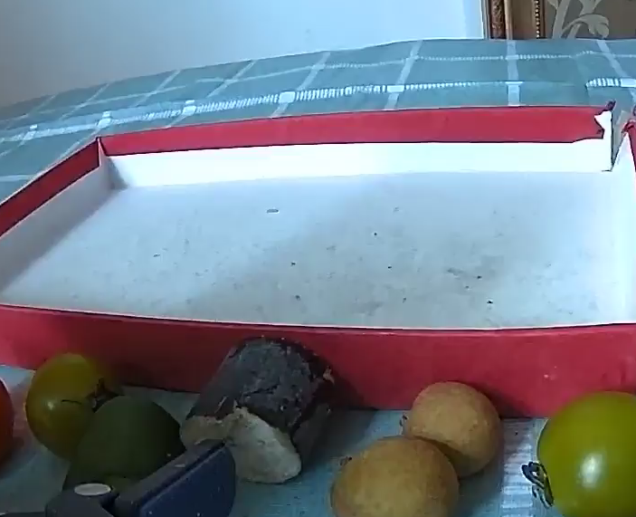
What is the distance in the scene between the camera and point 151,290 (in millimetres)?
292

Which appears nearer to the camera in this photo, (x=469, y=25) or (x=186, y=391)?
(x=186, y=391)

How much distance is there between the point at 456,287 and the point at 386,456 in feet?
0.37

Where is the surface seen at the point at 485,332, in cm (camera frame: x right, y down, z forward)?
(4.3, 1.9, 17.0)

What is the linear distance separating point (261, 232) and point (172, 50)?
2.254ft

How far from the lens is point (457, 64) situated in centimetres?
55.0

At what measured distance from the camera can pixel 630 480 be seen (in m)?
0.13

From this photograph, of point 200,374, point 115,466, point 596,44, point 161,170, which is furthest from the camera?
point 596,44

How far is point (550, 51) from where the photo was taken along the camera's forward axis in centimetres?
56.3

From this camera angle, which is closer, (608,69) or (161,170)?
(161,170)

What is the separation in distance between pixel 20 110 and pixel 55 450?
646 millimetres

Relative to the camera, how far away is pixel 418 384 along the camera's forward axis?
0.19 meters

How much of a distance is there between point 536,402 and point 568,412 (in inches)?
1.08

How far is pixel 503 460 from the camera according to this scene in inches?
6.81

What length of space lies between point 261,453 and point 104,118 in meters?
0.49

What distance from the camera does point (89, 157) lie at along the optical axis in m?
0.41

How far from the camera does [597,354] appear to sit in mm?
164

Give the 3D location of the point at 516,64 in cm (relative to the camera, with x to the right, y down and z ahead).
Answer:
(16.0, -16.3, 53.1)

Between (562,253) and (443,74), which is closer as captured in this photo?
(562,253)

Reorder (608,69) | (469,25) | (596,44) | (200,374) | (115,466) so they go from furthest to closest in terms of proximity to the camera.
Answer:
1. (469,25)
2. (596,44)
3. (608,69)
4. (200,374)
5. (115,466)

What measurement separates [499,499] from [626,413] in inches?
1.64

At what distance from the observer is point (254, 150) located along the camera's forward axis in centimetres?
37.9

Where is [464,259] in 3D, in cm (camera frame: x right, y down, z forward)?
(5.9, 0.0, 27.0)
